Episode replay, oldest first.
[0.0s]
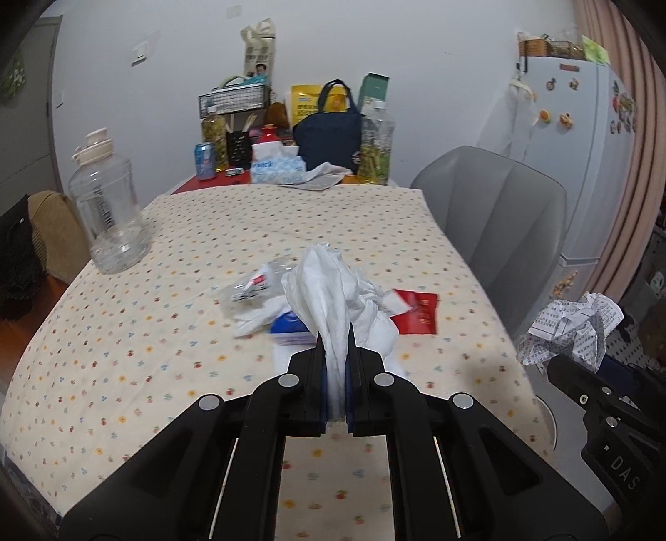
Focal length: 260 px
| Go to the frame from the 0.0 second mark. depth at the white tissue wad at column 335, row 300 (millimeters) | 107 |
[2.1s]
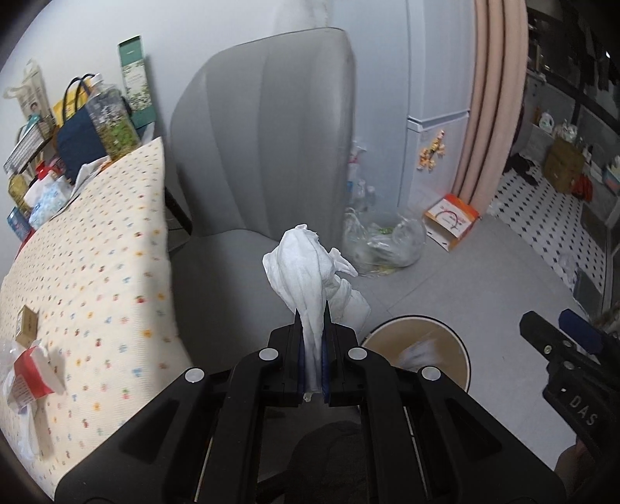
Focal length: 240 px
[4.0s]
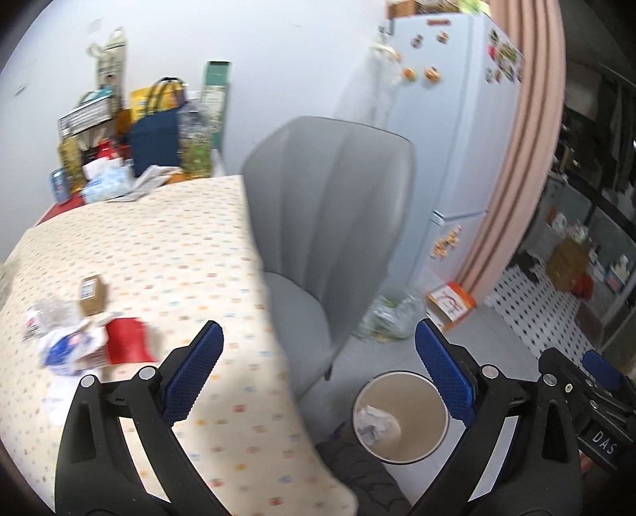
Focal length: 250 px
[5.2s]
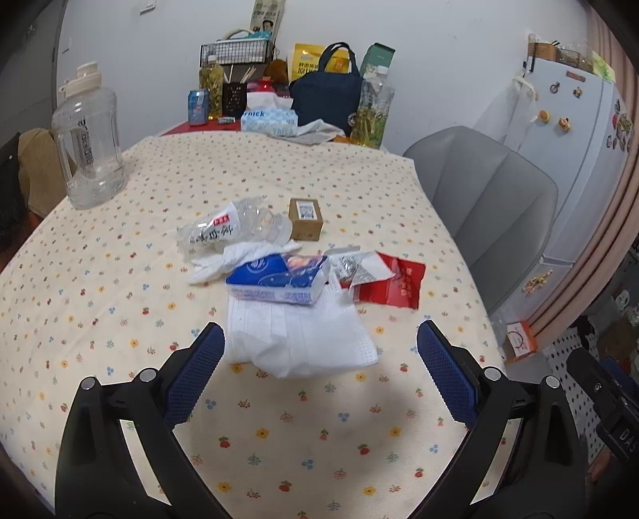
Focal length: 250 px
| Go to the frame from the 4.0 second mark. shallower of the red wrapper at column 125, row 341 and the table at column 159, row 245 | red wrapper |
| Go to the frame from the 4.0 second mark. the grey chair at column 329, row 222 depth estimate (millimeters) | 582 |
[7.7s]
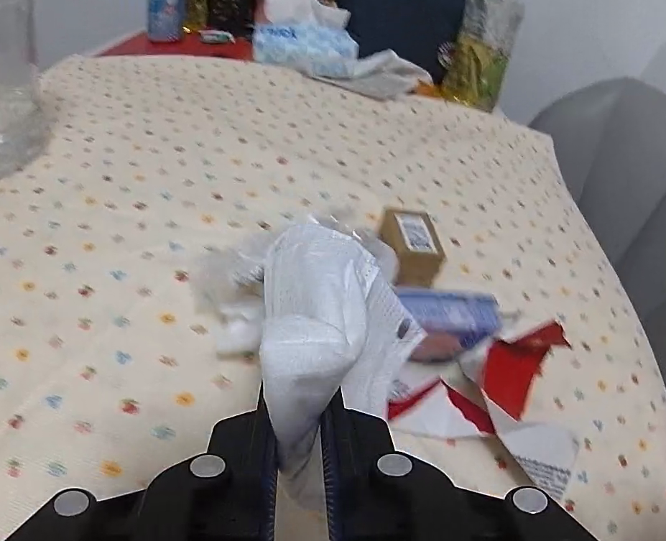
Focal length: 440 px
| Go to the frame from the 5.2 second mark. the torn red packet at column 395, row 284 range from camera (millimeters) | 214 |
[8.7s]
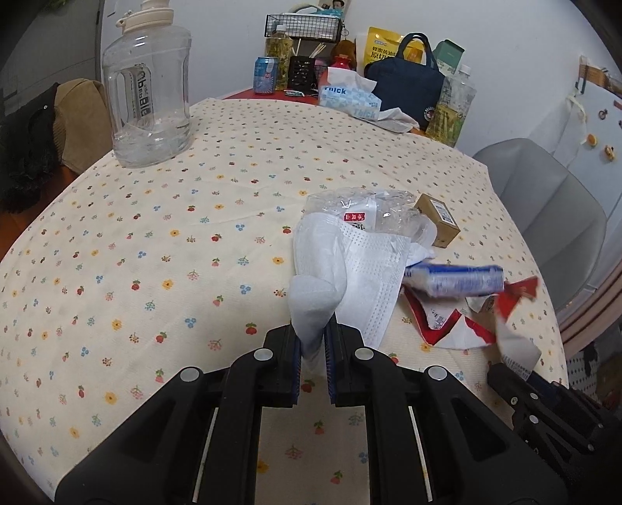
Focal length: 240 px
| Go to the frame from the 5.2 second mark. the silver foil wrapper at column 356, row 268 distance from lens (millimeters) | 185 |
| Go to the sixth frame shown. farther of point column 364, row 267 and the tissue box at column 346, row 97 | tissue box at column 346, row 97 |
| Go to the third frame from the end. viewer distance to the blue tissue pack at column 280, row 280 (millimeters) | 176 |
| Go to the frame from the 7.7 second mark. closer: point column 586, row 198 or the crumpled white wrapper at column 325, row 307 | crumpled white wrapper at column 325, row 307 |
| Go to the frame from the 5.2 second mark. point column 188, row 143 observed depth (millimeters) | 456 |
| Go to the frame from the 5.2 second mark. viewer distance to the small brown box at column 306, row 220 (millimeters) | 247 |
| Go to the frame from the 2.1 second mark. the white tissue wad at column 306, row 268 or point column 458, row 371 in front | white tissue wad at column 306, row 268 |
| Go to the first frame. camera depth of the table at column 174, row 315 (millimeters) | 252 |
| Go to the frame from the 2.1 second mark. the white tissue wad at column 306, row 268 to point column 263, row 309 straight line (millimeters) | 376 |
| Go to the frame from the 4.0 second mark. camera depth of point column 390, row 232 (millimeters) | 414 |
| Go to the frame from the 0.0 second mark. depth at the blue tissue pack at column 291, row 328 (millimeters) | 222 |
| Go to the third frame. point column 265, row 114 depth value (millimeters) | 888 |
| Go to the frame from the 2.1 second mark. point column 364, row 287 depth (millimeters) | 944 |
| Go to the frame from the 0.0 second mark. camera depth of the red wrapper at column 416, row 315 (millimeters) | 257 |
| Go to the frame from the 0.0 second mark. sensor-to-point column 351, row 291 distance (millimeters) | 116 |
